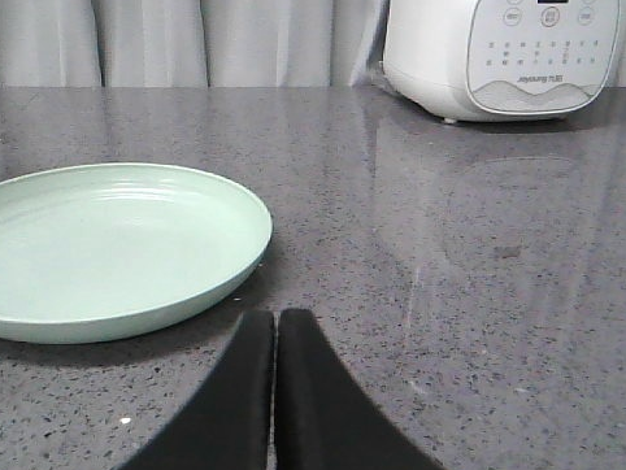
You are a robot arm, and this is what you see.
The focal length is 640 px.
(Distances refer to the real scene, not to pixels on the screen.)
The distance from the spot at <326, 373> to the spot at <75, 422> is 20.6 centimetres.
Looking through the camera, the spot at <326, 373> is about 9.4 centimetres away.
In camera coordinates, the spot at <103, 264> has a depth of 36.5 centimetres.
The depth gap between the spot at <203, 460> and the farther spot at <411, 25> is 59.2 centimetres.
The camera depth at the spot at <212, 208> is 41.5 centimetres.
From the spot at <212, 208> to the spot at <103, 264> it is 8.1 centimetres.
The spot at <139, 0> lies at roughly 74.5 centimetres from the camera.
